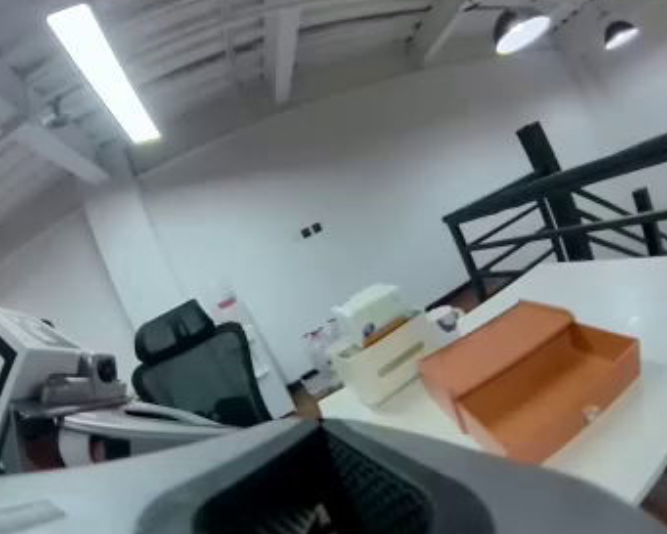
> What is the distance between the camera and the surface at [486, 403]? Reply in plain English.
0.39 metres from the camera.
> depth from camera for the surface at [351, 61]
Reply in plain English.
3.02 metres from the camera.
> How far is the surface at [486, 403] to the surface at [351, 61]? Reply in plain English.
Close to 3.67 metres.
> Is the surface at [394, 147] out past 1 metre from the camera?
Yes
